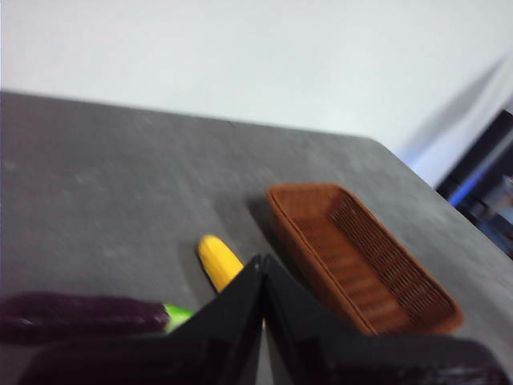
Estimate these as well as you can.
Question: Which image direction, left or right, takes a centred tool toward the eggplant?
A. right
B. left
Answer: B

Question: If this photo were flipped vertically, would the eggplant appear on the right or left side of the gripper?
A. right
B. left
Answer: B

